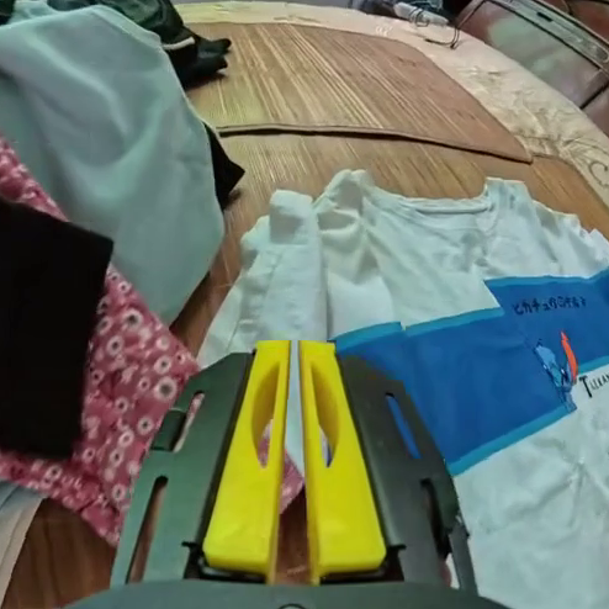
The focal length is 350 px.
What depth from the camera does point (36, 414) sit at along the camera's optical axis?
181mm

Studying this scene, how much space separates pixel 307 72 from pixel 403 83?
0.258 meters

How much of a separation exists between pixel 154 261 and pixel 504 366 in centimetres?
39.1

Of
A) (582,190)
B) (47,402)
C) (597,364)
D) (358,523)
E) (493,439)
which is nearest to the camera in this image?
(358,523)

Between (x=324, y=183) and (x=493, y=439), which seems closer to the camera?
(x=493, y=439)

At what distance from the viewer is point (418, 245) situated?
44.6cm

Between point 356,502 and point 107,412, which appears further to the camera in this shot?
point 107,412

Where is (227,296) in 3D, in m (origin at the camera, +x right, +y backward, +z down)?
(-0.080, -0.356, -0.009)

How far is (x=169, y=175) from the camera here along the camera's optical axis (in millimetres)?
317

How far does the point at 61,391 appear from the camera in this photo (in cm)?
19.5

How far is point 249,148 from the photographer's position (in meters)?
0.502

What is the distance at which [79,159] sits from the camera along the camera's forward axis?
0.264 metres

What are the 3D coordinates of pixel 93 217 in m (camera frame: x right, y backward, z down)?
(-0.175, -0.258, -0.077)

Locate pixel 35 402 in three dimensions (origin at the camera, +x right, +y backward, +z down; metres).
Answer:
(-0.177, -0.181, 0.059)

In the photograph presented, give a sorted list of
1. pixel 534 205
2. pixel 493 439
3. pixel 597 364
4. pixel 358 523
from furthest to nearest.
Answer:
1. pixel 534 205
2. pixel 597 364
3. pixel 493 439
4. pixel 358 523

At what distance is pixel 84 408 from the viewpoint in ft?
0.693

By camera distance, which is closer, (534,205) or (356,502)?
(356,502)

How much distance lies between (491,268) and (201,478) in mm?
486

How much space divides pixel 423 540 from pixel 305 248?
294 millimetres

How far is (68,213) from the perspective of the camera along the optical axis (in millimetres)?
252

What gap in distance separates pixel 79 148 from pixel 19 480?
11.06 inches

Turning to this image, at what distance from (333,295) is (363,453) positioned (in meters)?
0.266

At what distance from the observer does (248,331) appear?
0.322m
